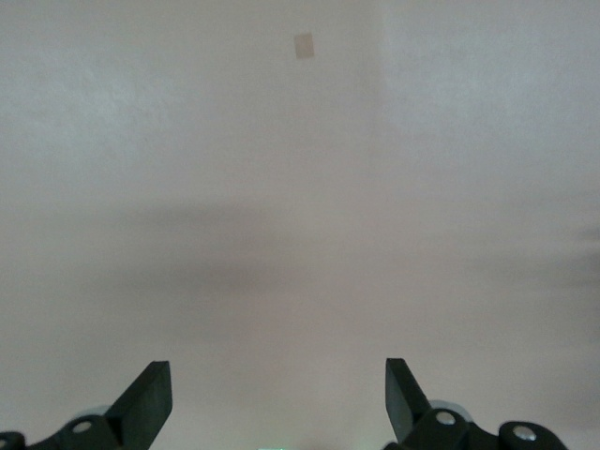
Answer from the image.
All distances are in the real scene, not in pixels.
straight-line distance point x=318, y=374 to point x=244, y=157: 36 cm
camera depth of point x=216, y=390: 60 cm
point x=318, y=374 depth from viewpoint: 58 cm
